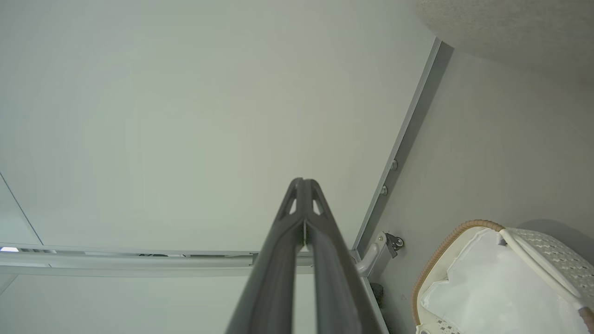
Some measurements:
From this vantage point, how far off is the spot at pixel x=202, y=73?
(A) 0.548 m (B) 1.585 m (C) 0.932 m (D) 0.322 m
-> (A) 0.548 m
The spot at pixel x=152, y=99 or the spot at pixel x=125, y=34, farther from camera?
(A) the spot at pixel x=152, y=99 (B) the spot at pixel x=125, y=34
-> (A) the spot at pixel x=152, y=99
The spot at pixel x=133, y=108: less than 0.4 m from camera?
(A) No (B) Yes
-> (A) No
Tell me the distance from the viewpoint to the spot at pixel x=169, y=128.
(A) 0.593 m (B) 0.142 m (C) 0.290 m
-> (A) 0.593 m
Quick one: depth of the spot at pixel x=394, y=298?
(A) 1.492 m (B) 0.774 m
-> (B) 0.774 m
